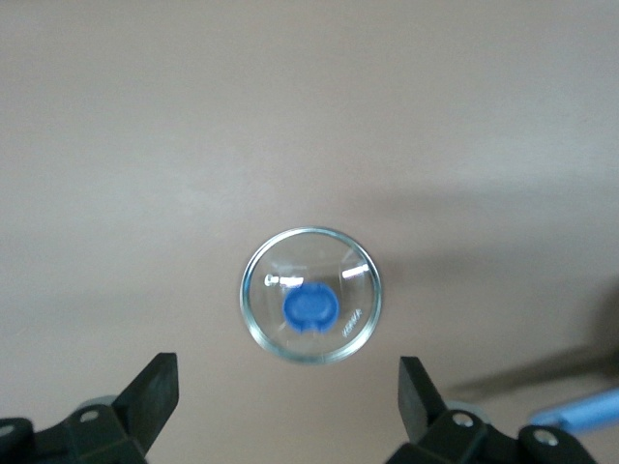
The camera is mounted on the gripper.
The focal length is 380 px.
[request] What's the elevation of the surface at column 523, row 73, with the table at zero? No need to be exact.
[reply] 0.00 m
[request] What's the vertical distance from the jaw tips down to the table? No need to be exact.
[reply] 0.29 m
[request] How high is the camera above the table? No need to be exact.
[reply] 0.45 m
